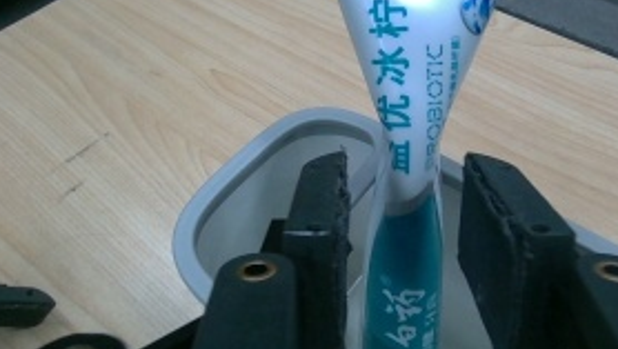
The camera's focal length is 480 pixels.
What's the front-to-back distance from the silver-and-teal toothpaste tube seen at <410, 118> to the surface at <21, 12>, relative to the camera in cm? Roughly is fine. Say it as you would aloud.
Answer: One hundred thirty centimetres
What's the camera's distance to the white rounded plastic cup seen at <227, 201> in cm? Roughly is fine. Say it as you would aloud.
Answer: Sixteen centimetres
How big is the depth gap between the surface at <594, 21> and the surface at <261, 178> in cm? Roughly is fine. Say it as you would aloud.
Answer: One hundred nine centimetres
